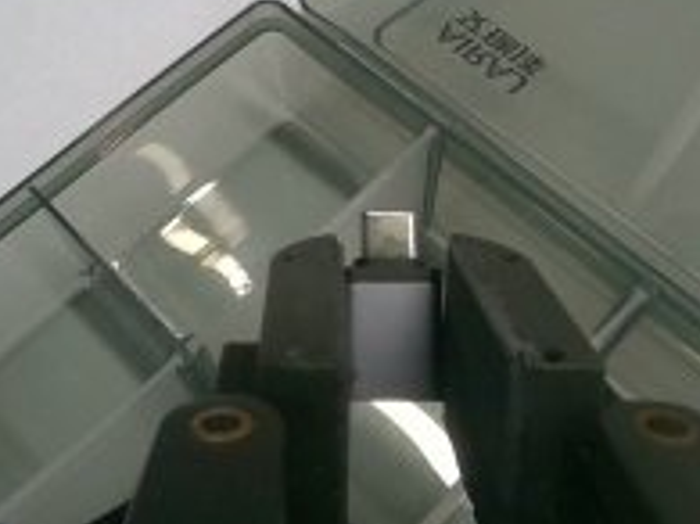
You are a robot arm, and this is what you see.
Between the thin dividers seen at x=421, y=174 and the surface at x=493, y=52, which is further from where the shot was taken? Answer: The more distant is the surface at x=493, y=52.
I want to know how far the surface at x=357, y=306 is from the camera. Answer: Maybe 9.6 centimeters.
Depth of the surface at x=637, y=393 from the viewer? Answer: I'd say 16.7 centimeters.
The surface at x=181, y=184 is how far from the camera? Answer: Close to 19.0 centimeters.
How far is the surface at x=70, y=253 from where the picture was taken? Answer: Looks like 17.5 centimeters.
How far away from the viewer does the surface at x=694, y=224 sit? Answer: Depth: 18.4 centimeters.
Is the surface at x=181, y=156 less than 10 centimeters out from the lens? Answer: no
